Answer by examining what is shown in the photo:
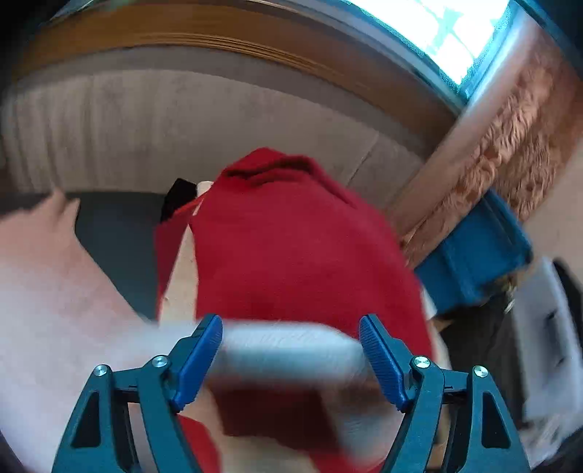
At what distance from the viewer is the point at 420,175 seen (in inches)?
21.35

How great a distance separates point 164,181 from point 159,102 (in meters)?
0.229

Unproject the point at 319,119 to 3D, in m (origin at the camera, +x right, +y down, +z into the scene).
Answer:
(0.069, -0.320, 0.466)

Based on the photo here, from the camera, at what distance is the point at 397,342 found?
8.4 centimetres

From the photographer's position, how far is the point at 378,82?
15.15 inches

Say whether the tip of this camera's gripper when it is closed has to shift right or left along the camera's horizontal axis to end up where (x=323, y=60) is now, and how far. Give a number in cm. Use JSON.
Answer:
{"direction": "right", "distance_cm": 6.8}

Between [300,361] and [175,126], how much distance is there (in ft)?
1.779

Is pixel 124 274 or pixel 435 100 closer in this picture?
pixel 124 274

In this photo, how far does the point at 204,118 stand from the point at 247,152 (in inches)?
5.61

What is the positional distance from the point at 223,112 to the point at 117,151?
299mm

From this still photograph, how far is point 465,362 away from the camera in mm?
439

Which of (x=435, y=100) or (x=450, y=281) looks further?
(x=450, y=281)

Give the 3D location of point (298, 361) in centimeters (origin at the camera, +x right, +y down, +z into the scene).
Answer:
(0.4, 5.7, 11.0)

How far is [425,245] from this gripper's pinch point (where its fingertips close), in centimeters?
62.7

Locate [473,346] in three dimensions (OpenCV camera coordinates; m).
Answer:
(0.529, 0.270, 0.445)

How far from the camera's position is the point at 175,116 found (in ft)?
1.300

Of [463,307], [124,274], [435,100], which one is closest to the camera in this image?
[124,274]

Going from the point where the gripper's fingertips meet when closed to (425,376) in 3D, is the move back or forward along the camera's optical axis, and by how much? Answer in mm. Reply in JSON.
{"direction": "back", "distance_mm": 69}

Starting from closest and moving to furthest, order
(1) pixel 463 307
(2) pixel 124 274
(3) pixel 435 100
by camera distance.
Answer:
(2) pixel 124 274 < (3) pixel 435 100 < (1) pixel 463 307

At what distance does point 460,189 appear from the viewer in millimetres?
458

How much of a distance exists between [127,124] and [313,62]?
44.8cm

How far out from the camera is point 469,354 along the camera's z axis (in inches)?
17.53

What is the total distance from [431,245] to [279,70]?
24.36 inches

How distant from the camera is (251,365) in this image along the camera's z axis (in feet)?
0.366

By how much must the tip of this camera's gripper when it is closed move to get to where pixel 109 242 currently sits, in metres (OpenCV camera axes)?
(-0.321, -0.056, 0.174)

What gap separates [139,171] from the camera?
0.475 metres

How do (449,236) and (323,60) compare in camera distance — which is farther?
(449,236)
